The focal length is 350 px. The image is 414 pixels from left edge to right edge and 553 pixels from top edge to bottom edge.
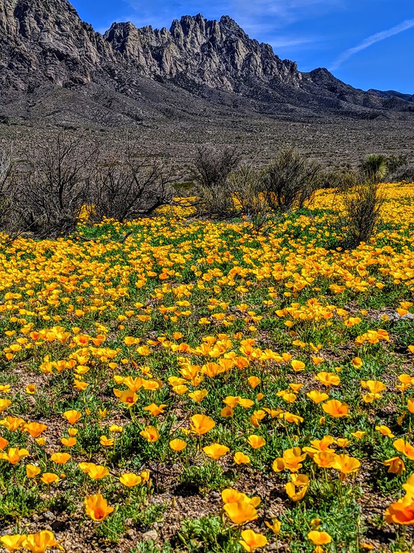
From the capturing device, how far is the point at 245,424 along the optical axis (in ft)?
9.17

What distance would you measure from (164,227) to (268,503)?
30.2 feet

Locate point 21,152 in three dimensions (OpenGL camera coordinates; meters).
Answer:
(-14.71, 9.83, -27.83)

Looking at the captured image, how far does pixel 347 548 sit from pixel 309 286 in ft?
13.3

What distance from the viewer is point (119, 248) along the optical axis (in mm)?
8711

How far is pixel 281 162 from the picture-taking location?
509 inches

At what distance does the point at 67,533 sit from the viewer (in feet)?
6.80

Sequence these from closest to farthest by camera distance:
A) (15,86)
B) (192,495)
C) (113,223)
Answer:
(192,495)
(113,223)
(15,86)

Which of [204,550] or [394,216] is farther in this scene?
[394,216]

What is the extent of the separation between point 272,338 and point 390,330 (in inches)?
53.9

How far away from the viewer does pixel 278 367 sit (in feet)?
11.9

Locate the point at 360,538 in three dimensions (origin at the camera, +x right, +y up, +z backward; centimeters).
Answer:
(82, -140, -189)

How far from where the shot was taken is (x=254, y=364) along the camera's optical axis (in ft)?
12.2

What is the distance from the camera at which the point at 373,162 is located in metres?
19.7

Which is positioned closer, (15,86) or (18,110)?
(18,110)

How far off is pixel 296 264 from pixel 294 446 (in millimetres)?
3903

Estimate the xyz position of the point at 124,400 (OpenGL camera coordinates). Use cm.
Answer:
(-60, -91, -257)

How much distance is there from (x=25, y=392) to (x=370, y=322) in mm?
3957

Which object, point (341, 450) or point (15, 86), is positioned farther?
point (15, 86)

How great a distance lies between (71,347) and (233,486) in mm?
2588

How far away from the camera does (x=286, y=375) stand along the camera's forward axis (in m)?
3.48

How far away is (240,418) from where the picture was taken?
2.88 meters

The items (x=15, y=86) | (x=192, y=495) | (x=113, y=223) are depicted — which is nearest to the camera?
(x=192, y=495)
